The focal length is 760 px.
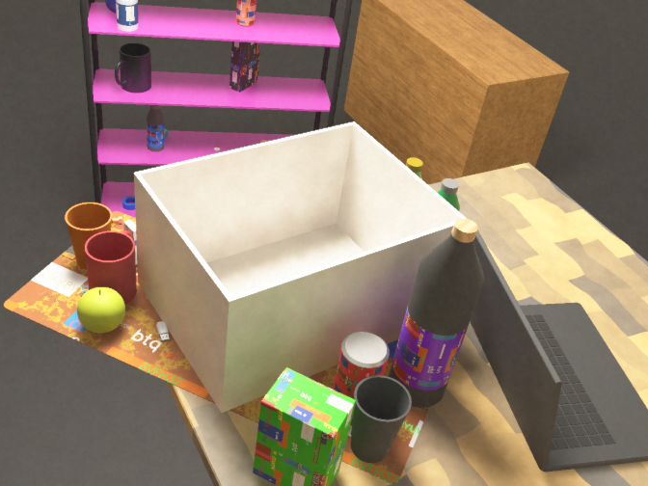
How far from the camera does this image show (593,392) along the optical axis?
1.177 metres

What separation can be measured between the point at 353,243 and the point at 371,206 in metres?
0.103

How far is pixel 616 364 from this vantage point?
4.039 ft

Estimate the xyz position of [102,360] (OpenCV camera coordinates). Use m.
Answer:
(-0.643, 0.340, 2.197)

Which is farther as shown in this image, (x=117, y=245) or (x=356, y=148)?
(x=356, y=148)

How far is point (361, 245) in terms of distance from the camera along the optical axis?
138.5cm

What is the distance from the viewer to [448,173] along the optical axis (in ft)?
9.532

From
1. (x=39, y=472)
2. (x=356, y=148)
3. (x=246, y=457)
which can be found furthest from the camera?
(x=39, y=472)

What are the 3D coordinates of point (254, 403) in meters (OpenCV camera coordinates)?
(-0.101, 0.231, 1.091)

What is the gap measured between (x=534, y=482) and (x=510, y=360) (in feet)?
0.558

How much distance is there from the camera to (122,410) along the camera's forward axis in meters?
2.072

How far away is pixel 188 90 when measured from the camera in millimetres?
2219

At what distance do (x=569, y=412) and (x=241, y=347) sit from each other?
51.0 centimetres

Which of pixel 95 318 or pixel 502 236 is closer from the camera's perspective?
pixel 95 318

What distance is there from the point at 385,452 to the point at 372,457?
0.018 metres

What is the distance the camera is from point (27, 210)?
266.9 centimetres

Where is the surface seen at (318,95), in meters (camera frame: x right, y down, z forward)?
(-0.016, -0.445, 2.292)

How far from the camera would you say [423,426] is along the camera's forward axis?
3.608ft

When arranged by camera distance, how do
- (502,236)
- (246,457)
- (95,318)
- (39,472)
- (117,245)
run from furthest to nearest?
(39,472)
(502,236)
(117,245)
(95,318)
(246,457)

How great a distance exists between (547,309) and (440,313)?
15.36 inches

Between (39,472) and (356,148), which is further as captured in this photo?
(39,472)

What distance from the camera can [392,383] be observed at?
40.13 inches

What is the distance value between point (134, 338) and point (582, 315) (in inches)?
29.72
